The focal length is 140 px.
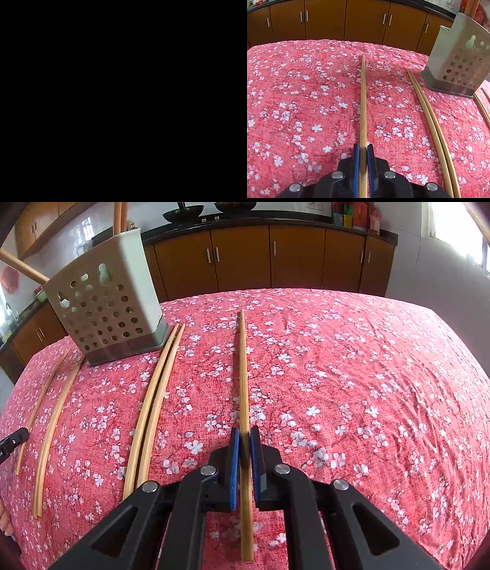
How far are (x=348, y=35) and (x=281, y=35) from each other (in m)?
0.702

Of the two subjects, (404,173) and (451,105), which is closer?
(404,173)

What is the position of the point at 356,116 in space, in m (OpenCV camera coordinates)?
(-0.014, 0.020, 0.157)

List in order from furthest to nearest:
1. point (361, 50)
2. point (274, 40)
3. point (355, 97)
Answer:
point (274, 40)
point (361, 50)
point (355, 97)

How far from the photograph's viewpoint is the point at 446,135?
0.159 meters

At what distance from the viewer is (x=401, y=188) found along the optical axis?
0.196 ft

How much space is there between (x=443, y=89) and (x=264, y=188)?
29.4cm

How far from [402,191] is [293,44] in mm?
349

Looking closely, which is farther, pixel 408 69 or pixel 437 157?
pixel 408 69

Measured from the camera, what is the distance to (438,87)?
223 mm

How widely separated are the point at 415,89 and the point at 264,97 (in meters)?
0.232

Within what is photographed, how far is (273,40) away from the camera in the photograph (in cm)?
109.3

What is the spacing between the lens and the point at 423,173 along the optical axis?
0.117m

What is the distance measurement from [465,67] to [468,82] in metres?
0.042

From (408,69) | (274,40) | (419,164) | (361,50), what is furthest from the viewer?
(274,40)

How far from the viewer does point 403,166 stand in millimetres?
121

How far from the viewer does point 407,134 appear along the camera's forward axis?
5.93 inches

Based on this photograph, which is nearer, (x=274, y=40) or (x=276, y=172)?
(x=276, y=172)

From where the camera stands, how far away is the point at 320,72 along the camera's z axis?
207 mm

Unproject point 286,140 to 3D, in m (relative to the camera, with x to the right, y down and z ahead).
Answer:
(-0.085, 0.041, 0.119)

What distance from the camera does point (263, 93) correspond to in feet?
0.519

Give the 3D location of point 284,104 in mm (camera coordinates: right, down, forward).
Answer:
(-107, 4, 152)

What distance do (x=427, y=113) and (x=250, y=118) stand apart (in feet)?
0.778
